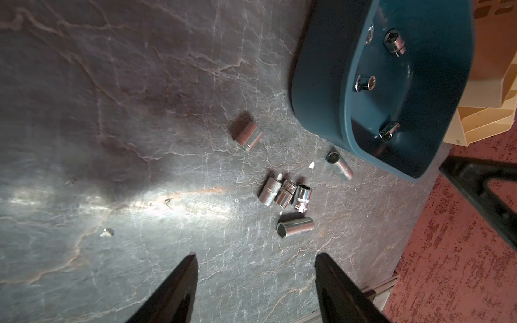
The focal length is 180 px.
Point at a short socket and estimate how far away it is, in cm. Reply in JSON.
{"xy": [304, 191], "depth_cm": 19.7}
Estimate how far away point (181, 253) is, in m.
0.151
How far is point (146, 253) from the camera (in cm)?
13.5
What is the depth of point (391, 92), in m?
0.261
